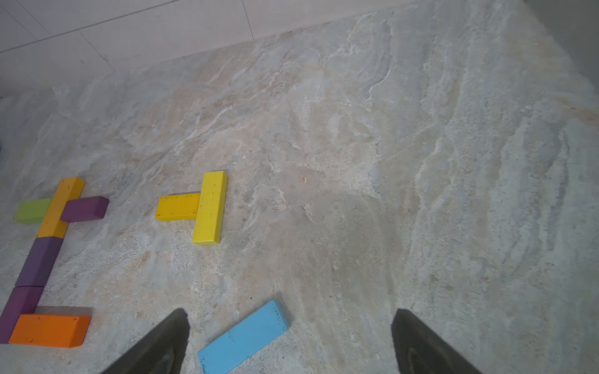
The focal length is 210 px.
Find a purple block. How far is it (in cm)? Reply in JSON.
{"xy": [84, 208], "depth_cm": 30.7}
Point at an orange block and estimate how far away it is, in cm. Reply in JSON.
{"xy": [50, 330], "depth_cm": 24.1}
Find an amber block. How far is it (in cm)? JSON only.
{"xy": [62, 207], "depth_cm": 31.6}
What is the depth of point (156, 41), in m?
0.411
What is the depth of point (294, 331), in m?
0.206
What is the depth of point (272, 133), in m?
0.309
